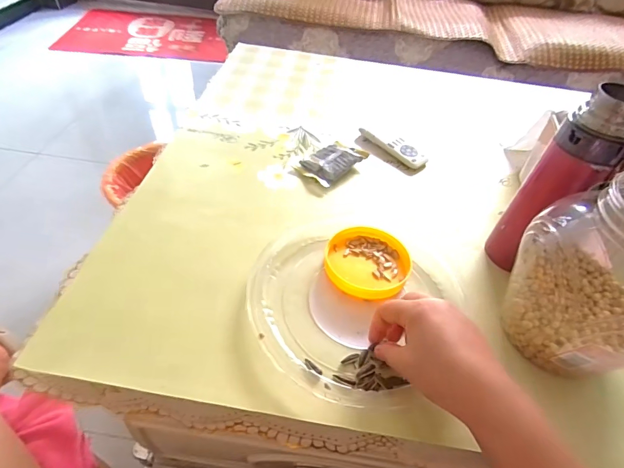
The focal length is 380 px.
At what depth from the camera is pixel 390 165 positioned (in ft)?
1.972

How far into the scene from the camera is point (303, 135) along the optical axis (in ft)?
2.118

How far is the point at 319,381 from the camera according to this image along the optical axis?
35.9cm

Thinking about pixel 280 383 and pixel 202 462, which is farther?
pixel 202 462

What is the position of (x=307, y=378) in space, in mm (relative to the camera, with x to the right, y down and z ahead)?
(-5, 134, 356)

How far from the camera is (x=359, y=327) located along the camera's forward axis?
15.82 inches

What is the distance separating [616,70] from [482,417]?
142.3cm

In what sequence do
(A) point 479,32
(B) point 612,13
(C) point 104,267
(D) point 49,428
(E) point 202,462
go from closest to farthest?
(C) point 104,267
(D) point 49,428
(E) point 202,462
(A) point 479,32
(B) point 612,13

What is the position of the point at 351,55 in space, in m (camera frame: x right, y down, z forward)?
(0.128, -0.580, 1.251)

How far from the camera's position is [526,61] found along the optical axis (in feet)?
3.976

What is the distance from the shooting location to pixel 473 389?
27.6 cm

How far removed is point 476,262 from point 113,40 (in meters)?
2.327

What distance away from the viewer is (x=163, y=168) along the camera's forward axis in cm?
55.1

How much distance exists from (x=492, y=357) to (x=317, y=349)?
161 millimetres

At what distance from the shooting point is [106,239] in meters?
0.438

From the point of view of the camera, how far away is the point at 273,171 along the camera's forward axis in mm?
565

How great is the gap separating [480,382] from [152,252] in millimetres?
352

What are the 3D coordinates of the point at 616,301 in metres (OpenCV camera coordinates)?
(0.306, 0.068, 0.387)

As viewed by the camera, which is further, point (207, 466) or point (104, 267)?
point (207, 466)

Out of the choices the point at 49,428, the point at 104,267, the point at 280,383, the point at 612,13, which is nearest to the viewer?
the point at 280,383

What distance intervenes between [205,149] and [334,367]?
0.387 m

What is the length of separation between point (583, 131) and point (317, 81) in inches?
21.55

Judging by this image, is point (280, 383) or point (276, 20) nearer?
point (280, 383)
